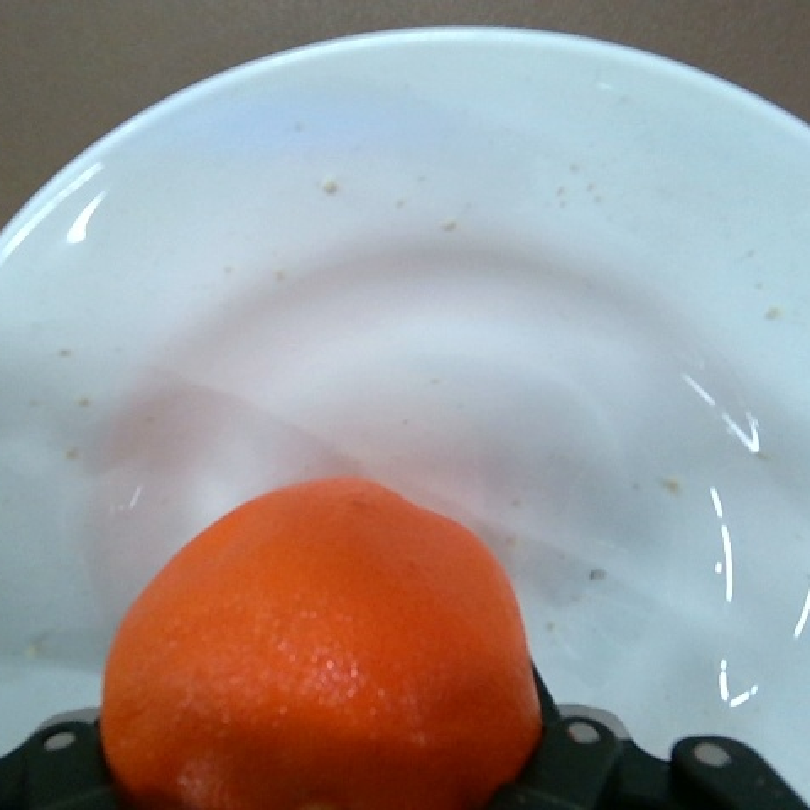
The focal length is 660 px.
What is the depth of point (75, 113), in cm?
13.9
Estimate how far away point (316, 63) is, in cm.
11.9
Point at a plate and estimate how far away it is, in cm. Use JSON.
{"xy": [515, 287], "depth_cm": 14.3}
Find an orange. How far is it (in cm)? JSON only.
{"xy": [321, 650], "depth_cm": 9.3}
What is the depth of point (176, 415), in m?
0.156
